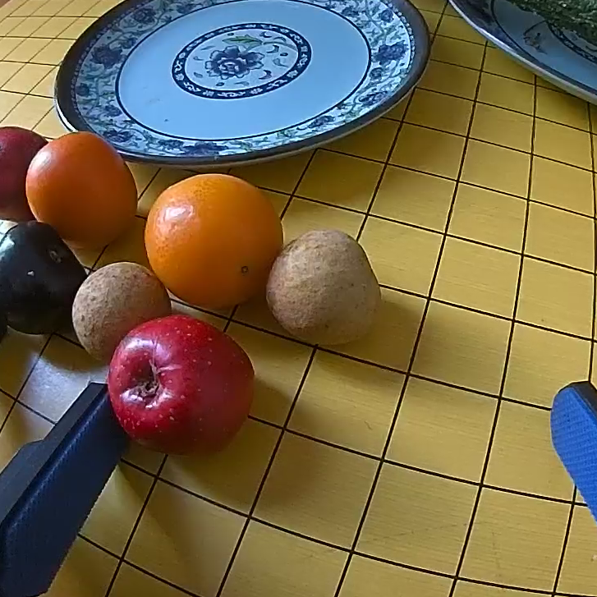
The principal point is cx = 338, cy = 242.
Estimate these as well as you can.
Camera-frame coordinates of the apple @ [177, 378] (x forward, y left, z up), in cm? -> [8.9, 3.1, -2.5]
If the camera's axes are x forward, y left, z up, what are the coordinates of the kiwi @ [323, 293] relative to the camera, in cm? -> [10.6, 0.4, -1.1]
